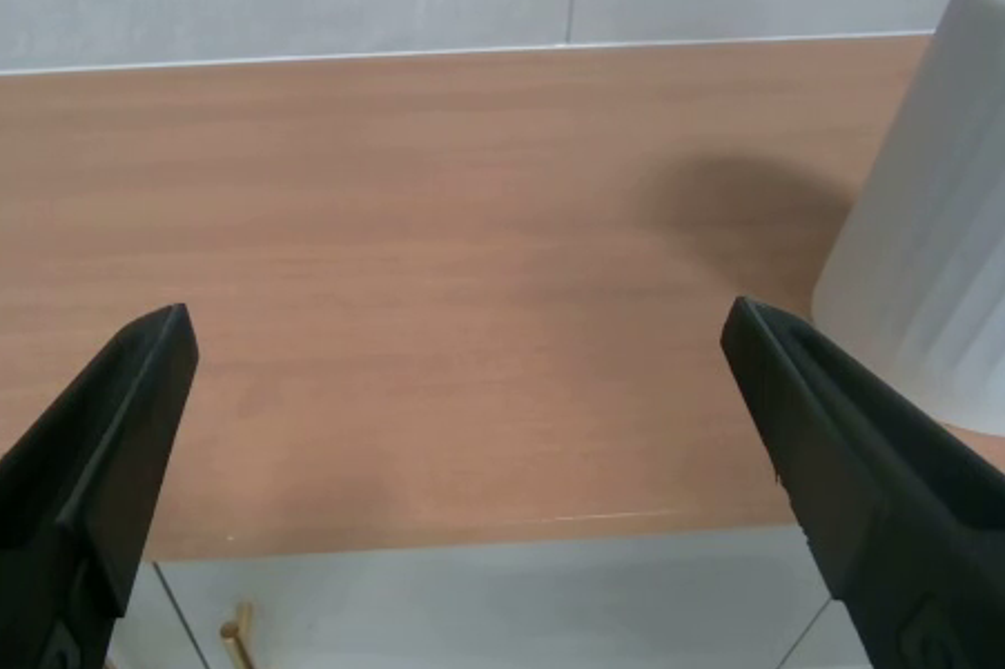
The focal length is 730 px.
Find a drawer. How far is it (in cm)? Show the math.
Location: (638, 629)
Opposite edges: (206, 656), (809, 621)
Apparent size = √((809 - 206)² + (656 - 621)²) = 604 px
Physical size ≈ 39.0 cm
Depth = focal length · physical size / apparent size = 730 · 39.0 / 604 = 47.1 cm
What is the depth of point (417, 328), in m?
0.451
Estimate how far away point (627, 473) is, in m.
0.371
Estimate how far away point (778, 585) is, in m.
0.423
